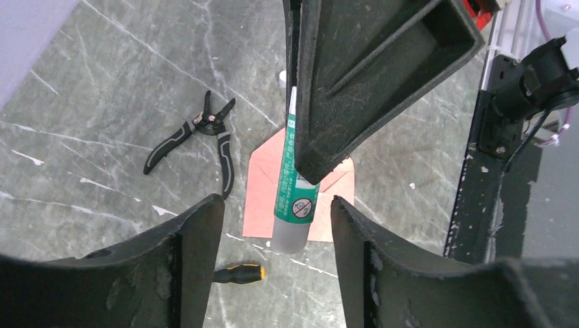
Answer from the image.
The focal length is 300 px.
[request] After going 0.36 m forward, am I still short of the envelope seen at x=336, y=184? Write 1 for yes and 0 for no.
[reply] 0
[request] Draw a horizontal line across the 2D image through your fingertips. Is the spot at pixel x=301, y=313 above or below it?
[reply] below
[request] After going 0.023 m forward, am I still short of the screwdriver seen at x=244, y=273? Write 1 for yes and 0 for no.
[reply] 1
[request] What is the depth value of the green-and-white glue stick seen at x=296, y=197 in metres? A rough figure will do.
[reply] 0.13
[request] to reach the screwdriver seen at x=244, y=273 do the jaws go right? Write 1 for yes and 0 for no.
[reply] 0
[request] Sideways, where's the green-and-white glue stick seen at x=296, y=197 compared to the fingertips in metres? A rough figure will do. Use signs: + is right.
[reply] +0.01
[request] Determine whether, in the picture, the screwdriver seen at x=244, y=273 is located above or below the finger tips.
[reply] below
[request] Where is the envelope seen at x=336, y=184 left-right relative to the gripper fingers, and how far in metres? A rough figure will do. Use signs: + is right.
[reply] +0.08
